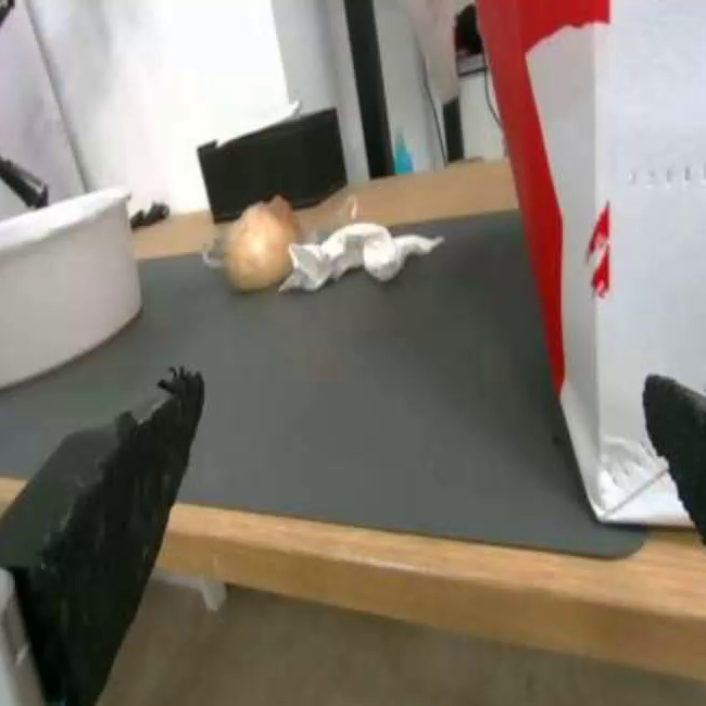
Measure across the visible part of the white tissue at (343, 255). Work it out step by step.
Actual size ≈ 14.2 cm
Opposite edges: (292, 263), (440, 242)
Size in the image = √((440 - 292)² + (263 - 242)²) = 149 px
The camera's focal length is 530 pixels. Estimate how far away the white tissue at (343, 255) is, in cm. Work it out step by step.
Distance = focal length × actual size / size in the image = 530 × 14.2 / 149 = 50.5 cm
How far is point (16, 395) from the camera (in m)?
0.456
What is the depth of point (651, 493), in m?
0.184
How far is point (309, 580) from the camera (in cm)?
23.6
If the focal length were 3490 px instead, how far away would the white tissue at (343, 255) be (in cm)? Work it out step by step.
Distance = focal length × actual size / size in the image = 3490 × 14.2 / 149 = 332.6 cm
